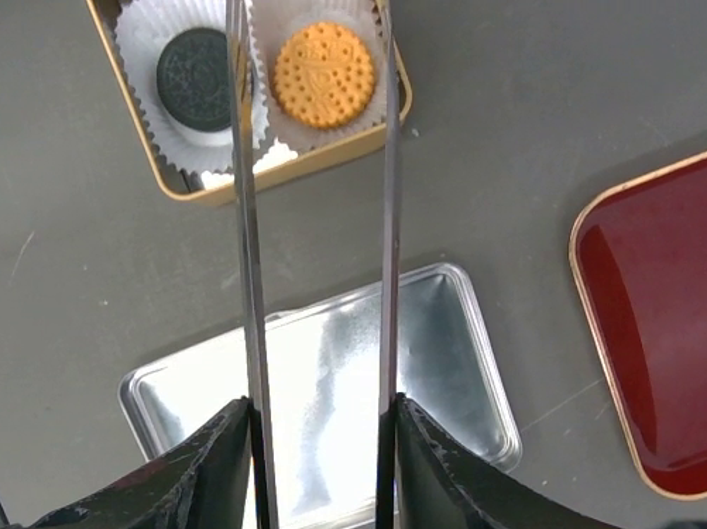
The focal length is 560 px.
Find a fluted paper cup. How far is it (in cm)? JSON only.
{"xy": [140, 33], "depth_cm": 24.8}
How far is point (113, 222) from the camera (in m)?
0.288
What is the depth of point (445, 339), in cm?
29.4
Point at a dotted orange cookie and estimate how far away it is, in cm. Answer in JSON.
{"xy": [323, 74], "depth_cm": 26.0}
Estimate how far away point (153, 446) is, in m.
0.306
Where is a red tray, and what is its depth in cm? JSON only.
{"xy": [704, 316], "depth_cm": 28.7}
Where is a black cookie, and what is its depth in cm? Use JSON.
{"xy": [196, 76], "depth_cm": 25.7}
